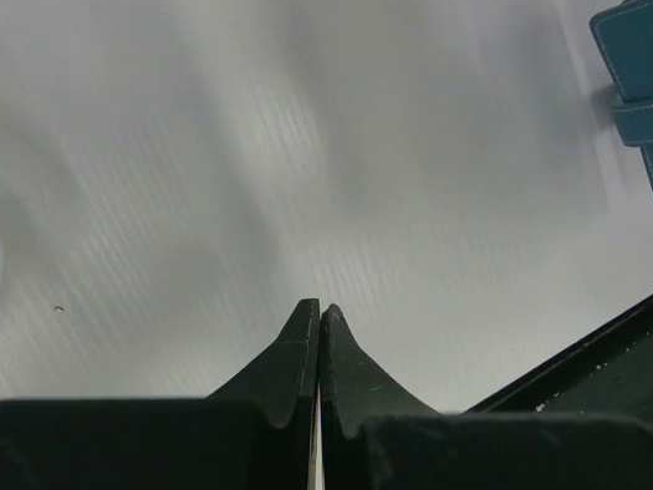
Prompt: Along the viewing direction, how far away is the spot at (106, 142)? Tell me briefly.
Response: The spot at (106, 142) sits about 16.7 centimeters away.

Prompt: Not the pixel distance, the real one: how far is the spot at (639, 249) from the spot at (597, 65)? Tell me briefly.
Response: It's about 10.9 centimeters.

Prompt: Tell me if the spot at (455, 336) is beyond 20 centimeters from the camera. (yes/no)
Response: Yes

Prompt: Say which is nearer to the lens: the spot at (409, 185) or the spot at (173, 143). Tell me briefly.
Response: That would be the spot at (173, 143).

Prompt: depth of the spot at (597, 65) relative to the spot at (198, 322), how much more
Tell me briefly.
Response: Roughly 6.1 centimeters farther from the camera.

